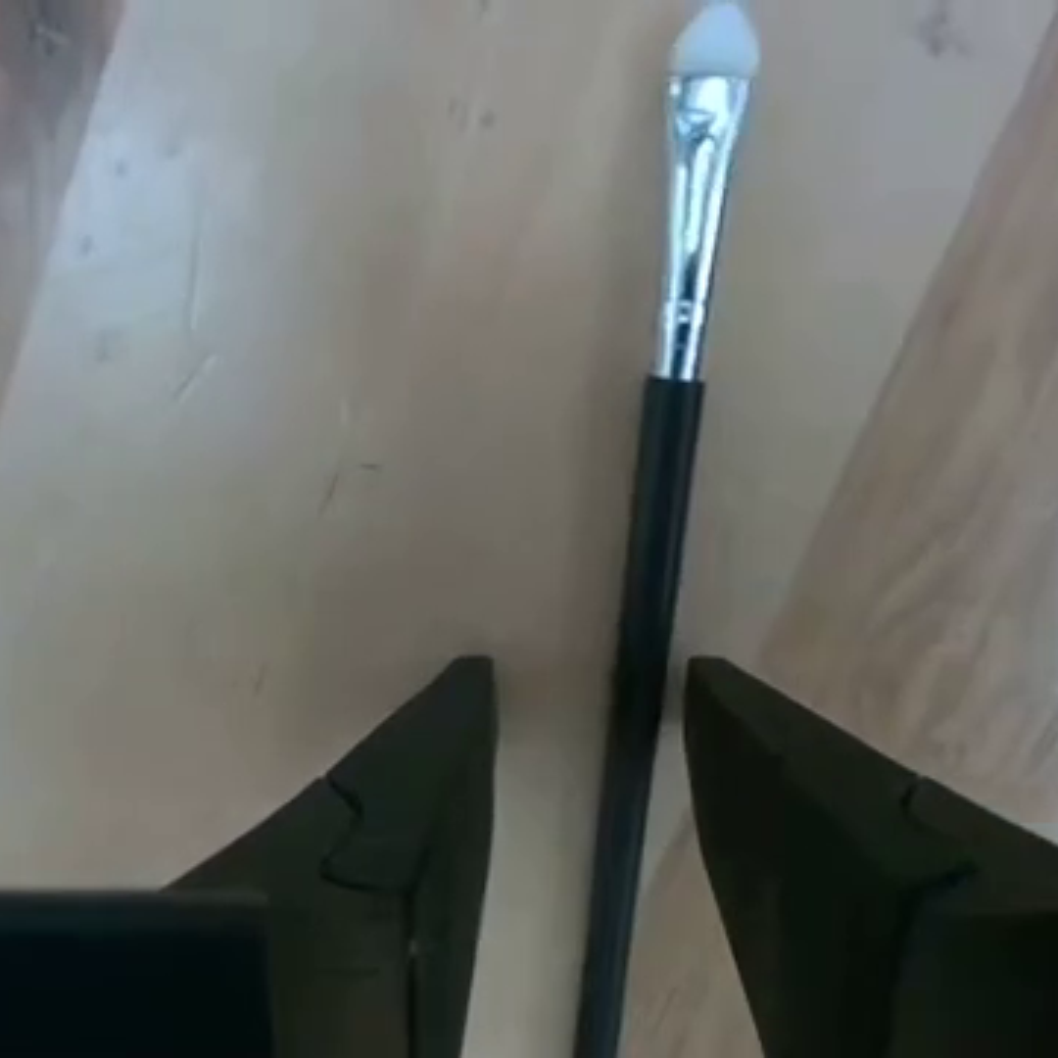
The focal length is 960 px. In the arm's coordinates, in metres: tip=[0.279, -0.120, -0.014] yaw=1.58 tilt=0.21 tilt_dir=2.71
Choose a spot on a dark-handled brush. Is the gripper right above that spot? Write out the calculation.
Dark-handled brush: at (656, 501)
Spot straight below the gripper: (595, 702)
Offset right in the image ≈ 0.006 m
Offset up in the image ≈ 0.024 m
Image right, in the arm's axes = (cos(yaw), sin(yaw)) = (cos(1.58), sin(1.58)) = (-0.009, 1.000)
Image up, in the arm's axes = (-sin(yaw), cos(yaw)) = (-1.000, -0.009)
Move = offset right × image right + offset up × image up = 0.006 × (-0.009, 1.000) + 0.024 × (-1.000, -0.009) = (-0.024, 0.006) m
Target = tip + move = (0.279, -0.120) + (-0.024, 0.006) = (0.255, -0.114) m
Length of the move = √((-0.024)² + 0.006²) = 0.025 m
Lined up (within 0.02 m)? 0.025 ≥ 0.02, so no
